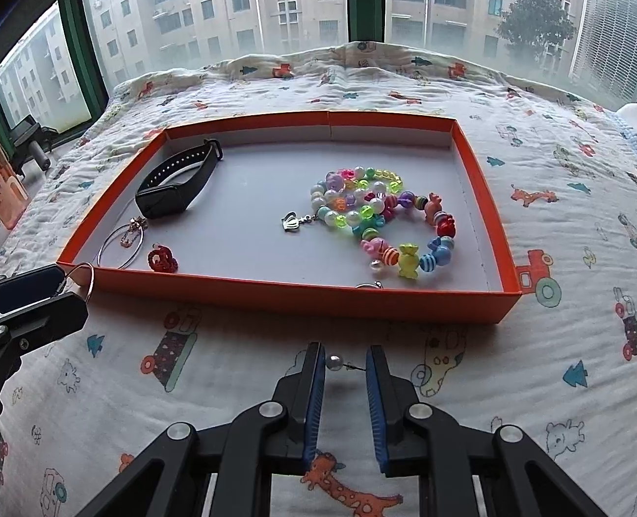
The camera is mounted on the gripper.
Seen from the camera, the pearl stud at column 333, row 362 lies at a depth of 12.8 centimetres.
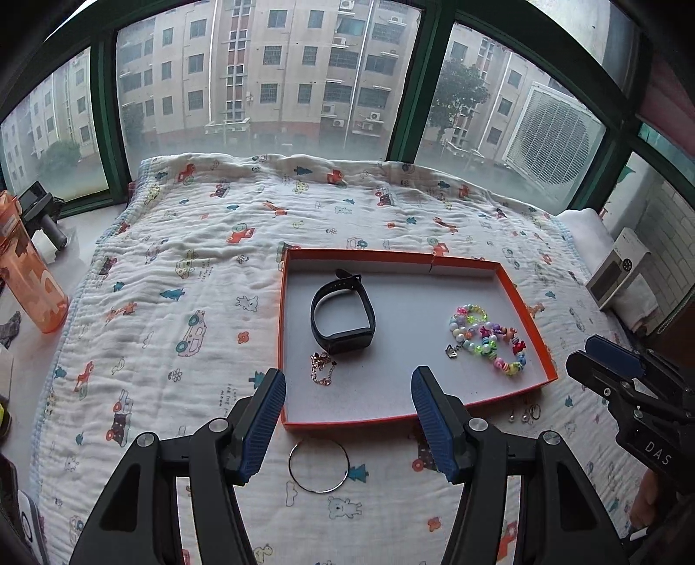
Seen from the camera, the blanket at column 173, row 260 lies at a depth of 28.9 centimetres.
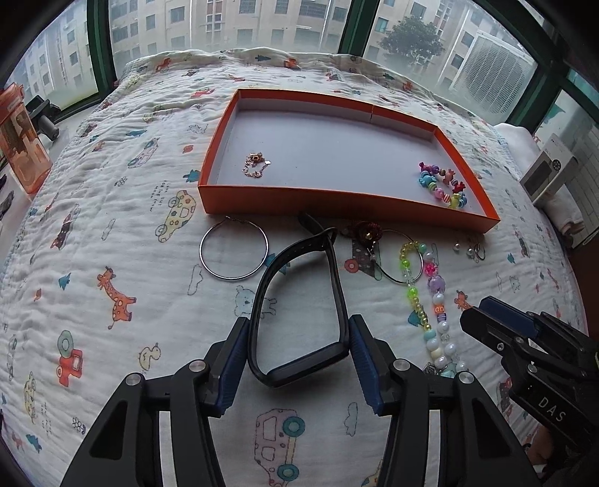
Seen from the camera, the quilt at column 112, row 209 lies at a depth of 15.6 centimetres.
